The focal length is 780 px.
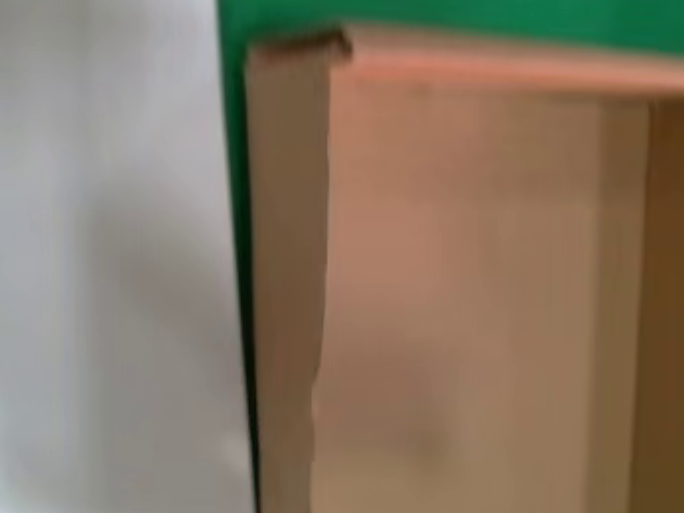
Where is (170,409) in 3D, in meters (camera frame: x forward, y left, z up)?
(0.235, 0.051, -0.046)

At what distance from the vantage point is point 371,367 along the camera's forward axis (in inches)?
9.93

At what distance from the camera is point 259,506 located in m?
0.251

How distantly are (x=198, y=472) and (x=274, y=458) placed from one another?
0.025 meters

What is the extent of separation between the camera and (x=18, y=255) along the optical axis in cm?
21.6

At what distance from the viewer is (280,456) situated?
0.231m

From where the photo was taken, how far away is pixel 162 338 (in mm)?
232

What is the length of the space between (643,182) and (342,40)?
0.168m

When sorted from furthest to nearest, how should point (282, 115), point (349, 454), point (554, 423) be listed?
point (554, 423), point (349, 454), point (282, 115)

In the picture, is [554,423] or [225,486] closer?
[225,486]

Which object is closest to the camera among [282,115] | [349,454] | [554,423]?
[282,115]

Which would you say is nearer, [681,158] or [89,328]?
[89,328]

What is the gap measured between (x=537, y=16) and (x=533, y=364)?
0.127 meters

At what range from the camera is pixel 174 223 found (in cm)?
23.1

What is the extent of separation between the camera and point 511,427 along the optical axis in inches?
11.16

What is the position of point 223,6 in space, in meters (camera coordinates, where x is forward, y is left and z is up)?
(0.230, 0.033, 0.071)

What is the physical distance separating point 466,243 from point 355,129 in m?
0.057

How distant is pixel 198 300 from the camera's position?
0.773 ft

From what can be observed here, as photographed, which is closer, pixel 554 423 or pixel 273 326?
pixel 273 326

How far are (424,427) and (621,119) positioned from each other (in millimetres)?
142

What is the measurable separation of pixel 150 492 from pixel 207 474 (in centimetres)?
1.8

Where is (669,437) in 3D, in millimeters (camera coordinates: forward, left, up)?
(306, -136, -75)

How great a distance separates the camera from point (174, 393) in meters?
0.235
